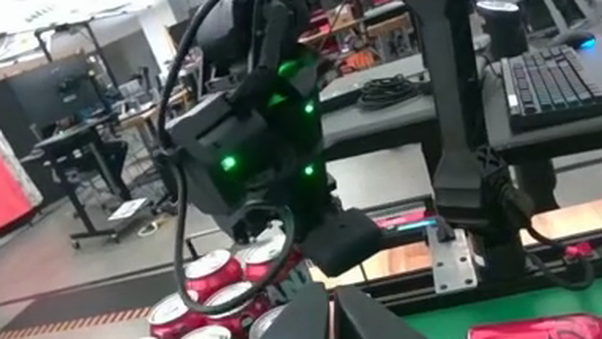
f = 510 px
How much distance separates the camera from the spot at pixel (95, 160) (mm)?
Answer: The distance from the camera to the spot at pixel (95, 160) is 4308 mm.
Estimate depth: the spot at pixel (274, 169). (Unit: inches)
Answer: From the viewpoint of this photo, the spot at pixel (274, 169) is 15.4 in away.
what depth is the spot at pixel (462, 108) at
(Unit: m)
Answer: Relative to the camera, the spot at pixel (462, 108) sits at a depth of 0.550 m.
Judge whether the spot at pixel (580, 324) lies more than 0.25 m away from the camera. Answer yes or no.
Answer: yes
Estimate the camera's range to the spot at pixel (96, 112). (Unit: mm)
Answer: The distance from the camera to the spot at pixel (96, 112) is 4035 mm.
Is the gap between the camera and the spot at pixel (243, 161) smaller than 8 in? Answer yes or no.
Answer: no
